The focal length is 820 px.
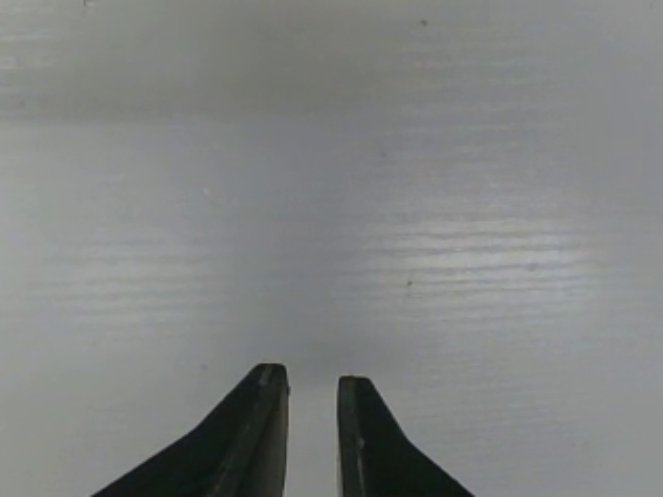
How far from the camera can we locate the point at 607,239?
0.24 metres

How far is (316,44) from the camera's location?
0.657 feet

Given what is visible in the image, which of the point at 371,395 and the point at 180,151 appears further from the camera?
the point at 180,151

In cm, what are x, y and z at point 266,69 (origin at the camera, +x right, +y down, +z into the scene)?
(-1.5, -4.3, 20.0)

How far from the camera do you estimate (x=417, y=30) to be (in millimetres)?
204

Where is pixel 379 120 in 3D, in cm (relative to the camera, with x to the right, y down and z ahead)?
(1.2, -3.3, 21.1)

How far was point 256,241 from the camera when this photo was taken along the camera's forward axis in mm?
216

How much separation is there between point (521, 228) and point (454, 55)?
5.5 centimetres

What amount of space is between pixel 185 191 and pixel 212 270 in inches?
0.91

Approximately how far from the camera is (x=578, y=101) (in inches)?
8.76

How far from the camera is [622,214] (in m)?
0.24

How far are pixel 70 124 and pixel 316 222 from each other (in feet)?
0.22

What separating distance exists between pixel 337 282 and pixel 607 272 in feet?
0.28

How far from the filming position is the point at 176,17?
19.0 centimetres

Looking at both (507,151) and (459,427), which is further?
(459,427)

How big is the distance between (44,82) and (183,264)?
5.5 cm

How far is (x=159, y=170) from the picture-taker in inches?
7.99

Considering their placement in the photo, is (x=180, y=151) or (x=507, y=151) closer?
(x=180, y=151)

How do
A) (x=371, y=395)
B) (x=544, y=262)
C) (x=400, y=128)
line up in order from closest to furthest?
(x=371, y=395), (x=400, y=128), (x=544, y=262)

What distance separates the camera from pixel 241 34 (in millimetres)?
195

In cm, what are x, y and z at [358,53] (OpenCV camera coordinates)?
(0.7, -4.7, 20.3)

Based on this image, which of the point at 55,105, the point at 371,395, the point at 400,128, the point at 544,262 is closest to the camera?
the point at 371,395

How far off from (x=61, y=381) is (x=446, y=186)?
0.12 meters
